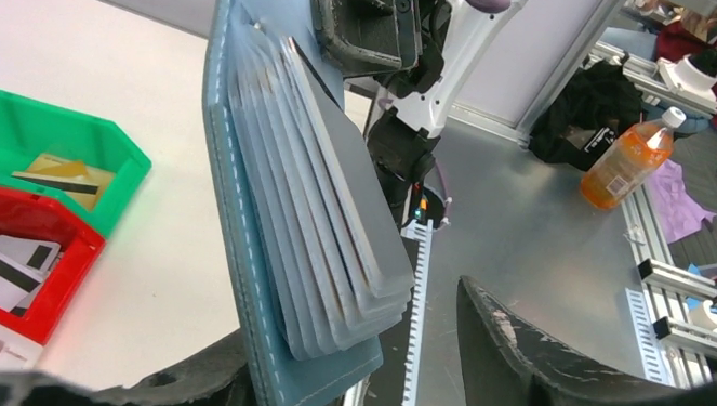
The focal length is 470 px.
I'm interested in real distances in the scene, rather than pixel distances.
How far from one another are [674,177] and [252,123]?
3.243m

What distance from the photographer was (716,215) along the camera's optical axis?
8.764 ft

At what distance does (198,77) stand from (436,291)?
492mm

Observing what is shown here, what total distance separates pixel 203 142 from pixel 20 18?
341mm

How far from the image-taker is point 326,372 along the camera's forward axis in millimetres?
97

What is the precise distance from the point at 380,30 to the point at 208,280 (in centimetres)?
41.8

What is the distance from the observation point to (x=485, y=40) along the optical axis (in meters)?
0.519

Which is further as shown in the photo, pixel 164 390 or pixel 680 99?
pixel 680 99

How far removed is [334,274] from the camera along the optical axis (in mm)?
82

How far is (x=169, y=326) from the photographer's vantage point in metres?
0.494

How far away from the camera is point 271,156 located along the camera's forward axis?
8.7cm

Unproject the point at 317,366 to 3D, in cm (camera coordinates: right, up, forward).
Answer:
(-0.8, -3.3, 9.4)

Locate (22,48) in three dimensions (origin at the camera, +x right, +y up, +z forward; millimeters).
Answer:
(-467, 215, 692)

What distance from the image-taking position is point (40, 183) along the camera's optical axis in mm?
554

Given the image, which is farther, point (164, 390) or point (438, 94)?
point (438, 94)

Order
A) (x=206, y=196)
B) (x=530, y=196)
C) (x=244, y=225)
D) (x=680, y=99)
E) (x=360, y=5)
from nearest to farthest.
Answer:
(x=244, y=225) < (x=360, y=5) < (x=206, y=196) < (x=530, y=196) < (x=680, y=99)

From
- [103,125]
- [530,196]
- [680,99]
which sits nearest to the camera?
[103,125]

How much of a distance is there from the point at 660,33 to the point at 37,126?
1686 millimetres

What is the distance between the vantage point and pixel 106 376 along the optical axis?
44.9cm

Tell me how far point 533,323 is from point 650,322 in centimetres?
22.3

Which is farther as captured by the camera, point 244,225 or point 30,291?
point 30,291

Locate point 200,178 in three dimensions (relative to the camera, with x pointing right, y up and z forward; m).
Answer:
(-0.205, 0.032, 0.629)

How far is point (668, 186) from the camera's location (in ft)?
8.581
